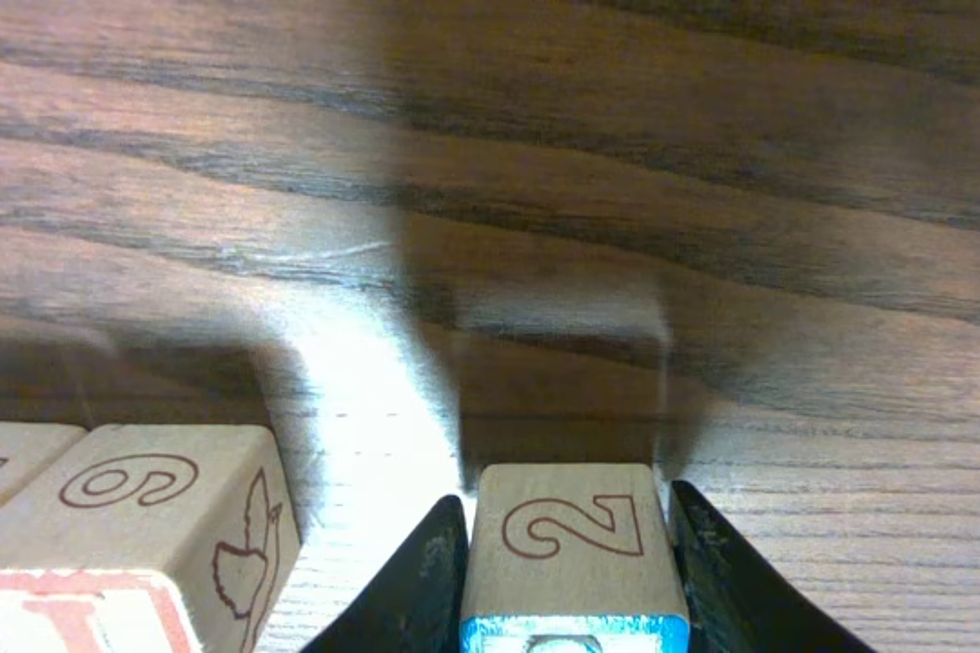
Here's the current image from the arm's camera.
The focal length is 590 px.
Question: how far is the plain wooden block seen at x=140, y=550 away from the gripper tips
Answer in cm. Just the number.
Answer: 5.6

